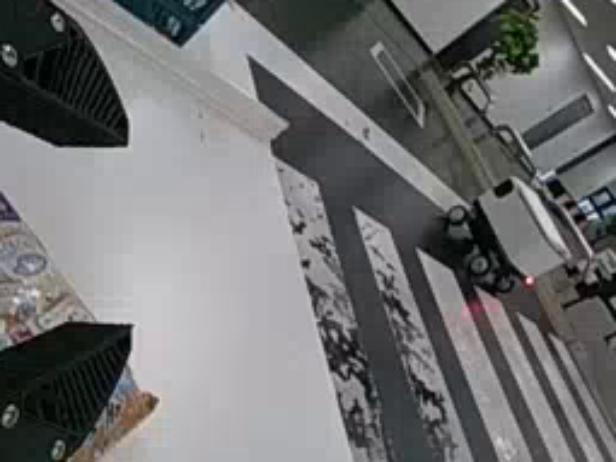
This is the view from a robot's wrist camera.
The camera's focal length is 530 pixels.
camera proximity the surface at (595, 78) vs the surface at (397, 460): the surface at (397, 460)
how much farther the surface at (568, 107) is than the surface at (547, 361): 7.88 m
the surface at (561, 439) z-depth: 3.84 m
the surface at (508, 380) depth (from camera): 3.61 m
